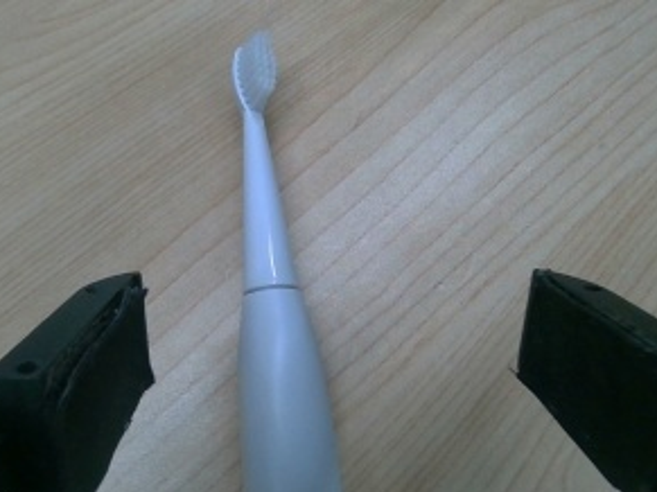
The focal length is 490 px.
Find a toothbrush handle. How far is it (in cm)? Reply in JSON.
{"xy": [290, 454], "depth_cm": 11.8}
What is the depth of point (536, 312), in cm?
9.2
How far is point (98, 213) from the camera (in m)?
0.161
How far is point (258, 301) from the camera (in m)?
0.132
